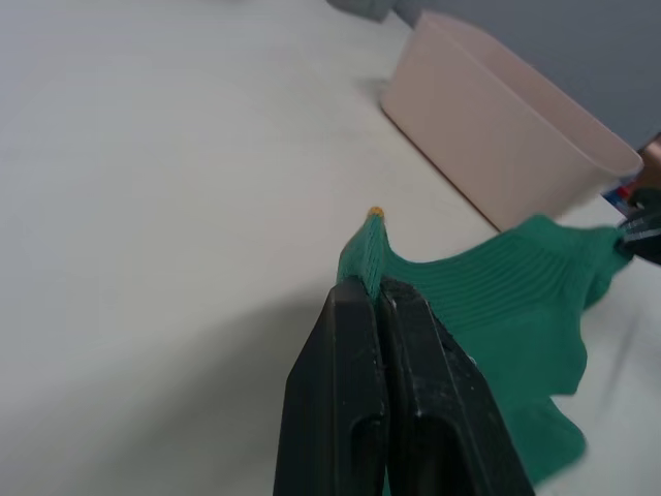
Q: Which is farther away in this picture, the surface at (x=405, y=106) or the surface at (x=450, y=366)?
A: surface at (x=405, y=106)
Q: In this picture, how far from the camera is the surface at (x=412, y=343) (cm)?
A: 6.5
Q: I'd like the distance from the camera to the surface at (x=491, y=422). Answer in cm.
A: 5.7
Q: Any idea how far the surface at (x=429, y=126) is from the surface at (x=450, y=366) (cm)?
A: 38.0
